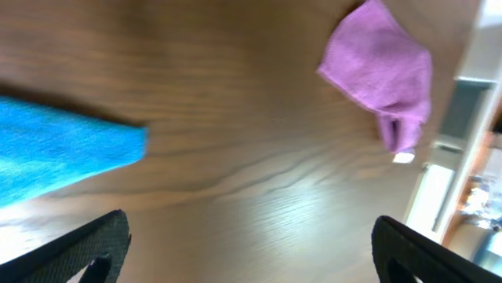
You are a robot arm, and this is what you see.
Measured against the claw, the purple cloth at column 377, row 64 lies right.
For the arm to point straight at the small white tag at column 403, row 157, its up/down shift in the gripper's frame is 124 mm down.
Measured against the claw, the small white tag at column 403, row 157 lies right.
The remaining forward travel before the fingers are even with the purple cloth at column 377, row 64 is 210 mm.
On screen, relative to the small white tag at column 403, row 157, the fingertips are lower.
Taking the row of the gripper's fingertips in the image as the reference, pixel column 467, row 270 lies below it.
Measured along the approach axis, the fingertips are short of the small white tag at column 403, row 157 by 290 mm.
